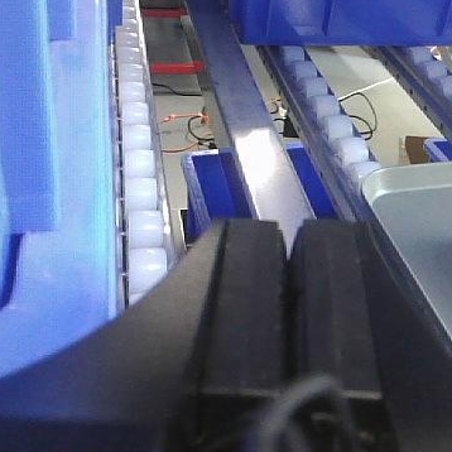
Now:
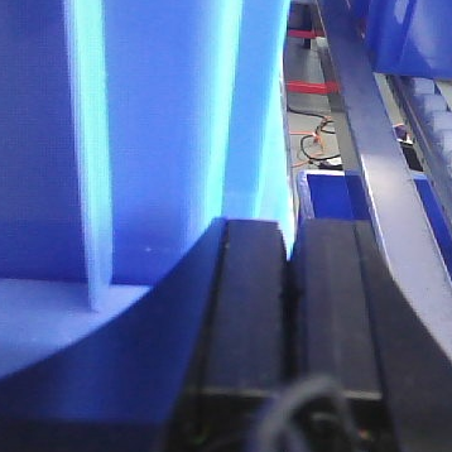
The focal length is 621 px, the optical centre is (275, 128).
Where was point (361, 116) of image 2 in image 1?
[230, 91]
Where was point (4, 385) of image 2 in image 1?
on the gripper
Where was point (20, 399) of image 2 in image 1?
on the gripper
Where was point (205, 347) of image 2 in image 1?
on the gripper
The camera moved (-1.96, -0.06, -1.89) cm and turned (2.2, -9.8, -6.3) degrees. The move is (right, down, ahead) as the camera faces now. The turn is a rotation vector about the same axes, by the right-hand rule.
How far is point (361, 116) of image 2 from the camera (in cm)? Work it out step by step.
In image 1: (230, 91)
Lens distortion: small
With the camera's turn undone = (230, 91) rotated by (-2.2, 9.8, 6.3) degrees = (339, 116)
Parallax in x = 339 - 361 = -22 px
Pixels from centre = 339 - 275 = 64 px
Depth = (focal length * move right - pixels from centre * move ahead) / parallax = (621 * (-1.96) - 64 * (-1.89)) / (-22) = (-1217.16 - (-120.96)) / (-22) = -1096.2 / (-22) = 49.8 cm
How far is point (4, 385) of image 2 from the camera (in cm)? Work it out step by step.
In image 1: it moves with the camera, so can't triangulate
Depth by eye ≈ 6.6 cm
